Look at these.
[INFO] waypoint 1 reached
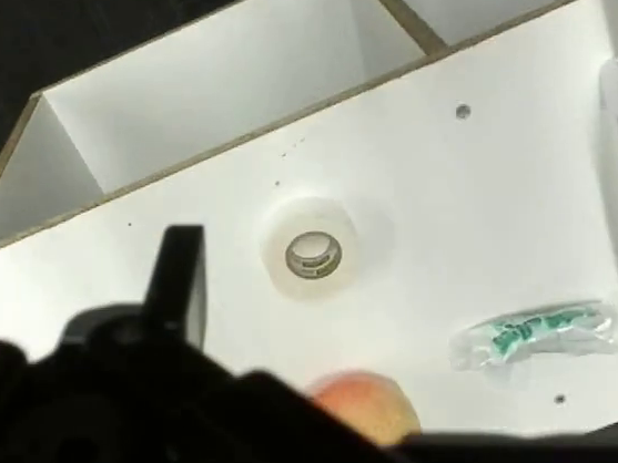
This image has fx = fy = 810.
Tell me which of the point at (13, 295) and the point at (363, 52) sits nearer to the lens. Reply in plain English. Closer: the point at (13, 295)
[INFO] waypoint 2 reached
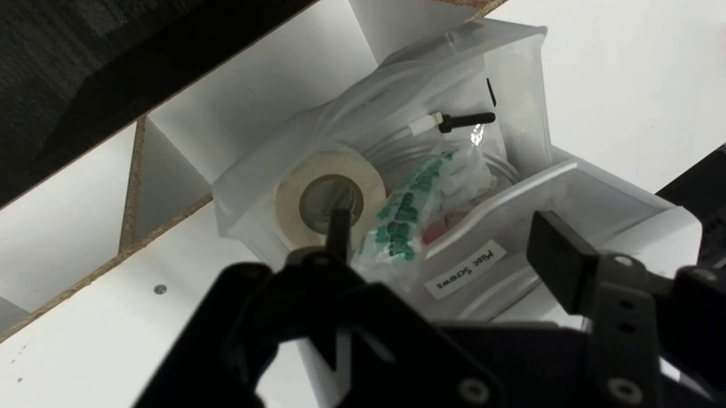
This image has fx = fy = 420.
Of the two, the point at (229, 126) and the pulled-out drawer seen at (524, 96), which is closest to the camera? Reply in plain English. The pulled-out drawer seen at (524, 96) is closer to the camera.
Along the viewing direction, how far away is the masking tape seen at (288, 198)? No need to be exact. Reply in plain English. I'd estimate 19 centimeters.
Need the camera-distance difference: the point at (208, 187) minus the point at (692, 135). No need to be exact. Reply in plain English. Just about 11 centimeters.
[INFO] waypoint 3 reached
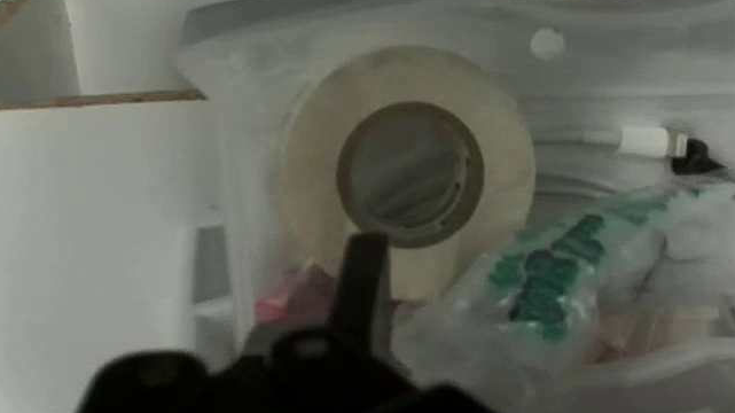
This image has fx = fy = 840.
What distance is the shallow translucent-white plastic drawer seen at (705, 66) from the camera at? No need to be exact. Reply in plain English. It's about 19 centimeters away.
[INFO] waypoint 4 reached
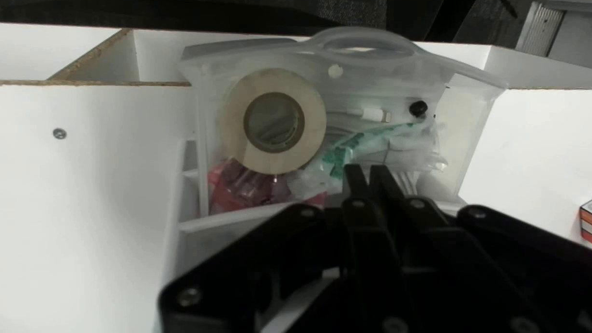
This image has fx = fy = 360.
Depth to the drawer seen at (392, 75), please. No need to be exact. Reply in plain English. The depth is 19 centimeters.
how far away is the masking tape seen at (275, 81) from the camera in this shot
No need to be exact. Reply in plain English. Estimated at 18 centimeters.
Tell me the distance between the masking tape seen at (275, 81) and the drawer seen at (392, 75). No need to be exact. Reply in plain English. Around 7 centimeters.
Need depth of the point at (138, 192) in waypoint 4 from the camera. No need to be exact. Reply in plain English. 28 centimeters.
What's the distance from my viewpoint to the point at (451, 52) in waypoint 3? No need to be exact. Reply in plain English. Depth: 17 centimeters.
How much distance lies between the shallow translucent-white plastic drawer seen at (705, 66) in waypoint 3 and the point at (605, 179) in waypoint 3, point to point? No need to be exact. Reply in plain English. Roughly 4 centimeters in a straight line.
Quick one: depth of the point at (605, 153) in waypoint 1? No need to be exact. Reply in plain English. Roughly 46 centimeters from the viewpoint.
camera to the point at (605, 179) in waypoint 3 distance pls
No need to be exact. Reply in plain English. Roughly 21 centimeters.
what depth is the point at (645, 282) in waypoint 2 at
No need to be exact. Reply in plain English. Estimated at 11 centimeters.
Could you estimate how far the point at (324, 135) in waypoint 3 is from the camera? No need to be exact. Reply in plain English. 17 centimeters from the camera.
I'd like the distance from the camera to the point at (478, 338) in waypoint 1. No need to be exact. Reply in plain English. It's 51 centimeters away.
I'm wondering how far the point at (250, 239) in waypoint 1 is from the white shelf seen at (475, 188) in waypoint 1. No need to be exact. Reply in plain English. I'd say 13 centimeters.
